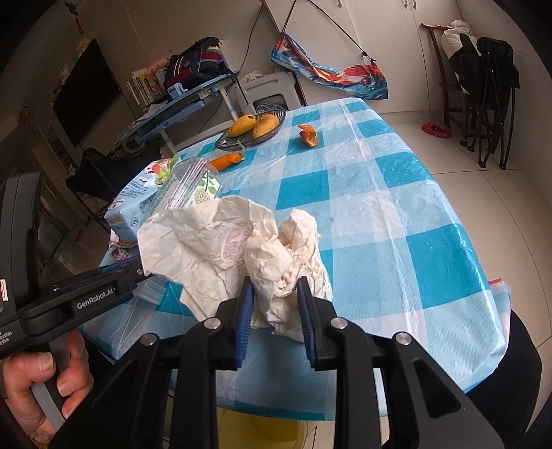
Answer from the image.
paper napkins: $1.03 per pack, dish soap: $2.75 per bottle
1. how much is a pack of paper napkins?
$1.03 per pack
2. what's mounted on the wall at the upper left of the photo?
it looks like a dark flat-screen tv.
3. Is the spot at column 419, row 164 nearer the camera than the crumpled paper wad at column 238, row 252, or is it the reverse?
crumpled paper wad at column 238, row 252
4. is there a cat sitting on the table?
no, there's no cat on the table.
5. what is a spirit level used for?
it's used to check whether a surface is perfectly horizontal or vertical.
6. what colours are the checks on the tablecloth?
the checks are blue and white.
